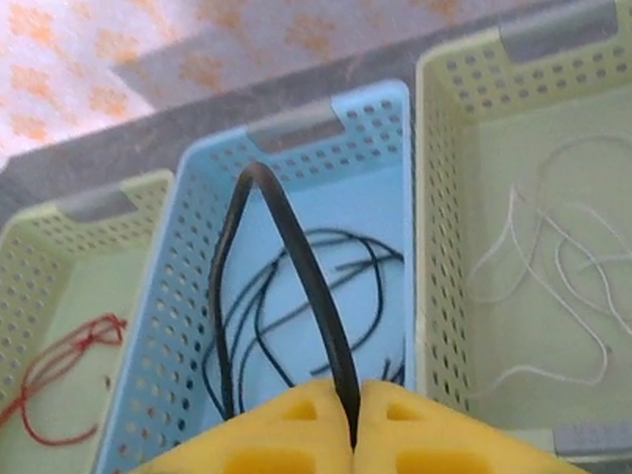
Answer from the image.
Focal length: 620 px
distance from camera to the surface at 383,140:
0.491 m
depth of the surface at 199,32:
0.651 m
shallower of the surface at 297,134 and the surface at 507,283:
The surface at 507,283
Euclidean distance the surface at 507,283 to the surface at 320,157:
0.190 m
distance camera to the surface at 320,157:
0.516 m
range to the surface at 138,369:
0.439 m
